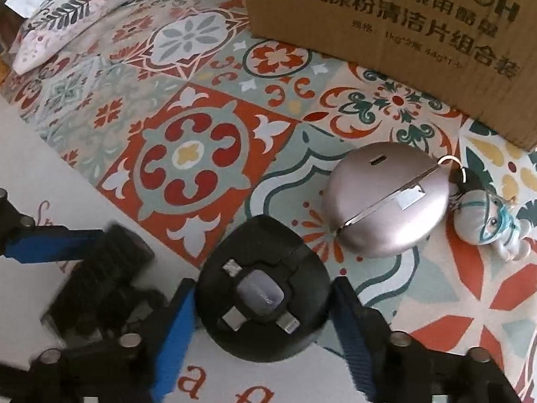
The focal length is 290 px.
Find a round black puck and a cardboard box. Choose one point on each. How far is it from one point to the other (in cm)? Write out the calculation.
Round black puck: pixel (264, 300), depth ≈ 9.9 cm
Cardboard box: pixel (423, 6), depth ≈ 10.6 cm
Difference in the image plane ≈ 16.3 cm
Depth difference = 10.6 - 9.9 = 0.7 cm
Straight-line distance = sqrt(difference in the image plane^2 + depth difference^2) = sqrt(16.3^2 + 0.7^2) = 16.3 cm
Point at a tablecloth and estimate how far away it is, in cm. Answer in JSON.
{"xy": [26, 132], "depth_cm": 20.6}
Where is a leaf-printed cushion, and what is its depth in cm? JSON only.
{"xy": [73, 15], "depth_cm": 23.8}
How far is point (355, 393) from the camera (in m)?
0.104
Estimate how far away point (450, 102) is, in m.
0.151
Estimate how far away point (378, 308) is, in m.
0.118
